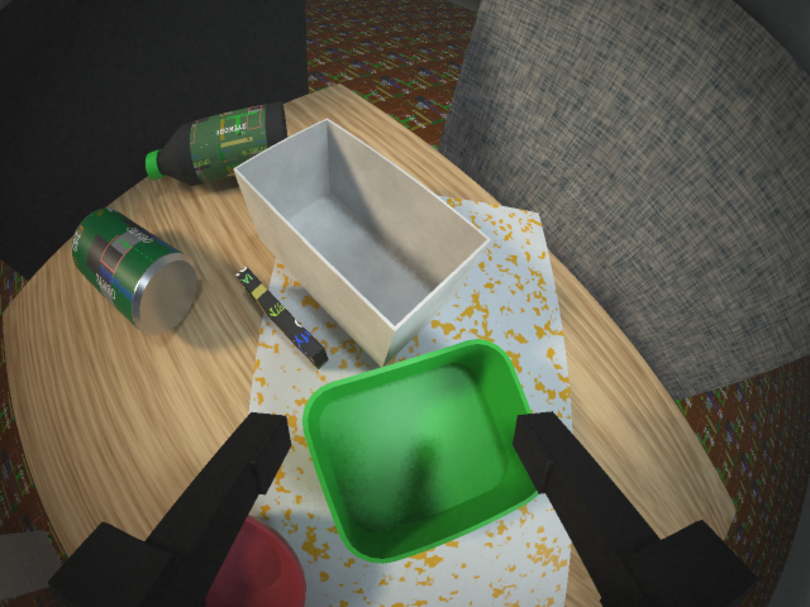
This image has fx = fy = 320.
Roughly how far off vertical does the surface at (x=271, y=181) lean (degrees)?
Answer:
Approx. 0°
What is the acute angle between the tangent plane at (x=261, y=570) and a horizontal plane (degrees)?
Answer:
Approx. 0°
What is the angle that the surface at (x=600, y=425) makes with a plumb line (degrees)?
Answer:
Approx. 90°
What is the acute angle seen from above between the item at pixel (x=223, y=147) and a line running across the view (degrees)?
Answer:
Approx. 14°
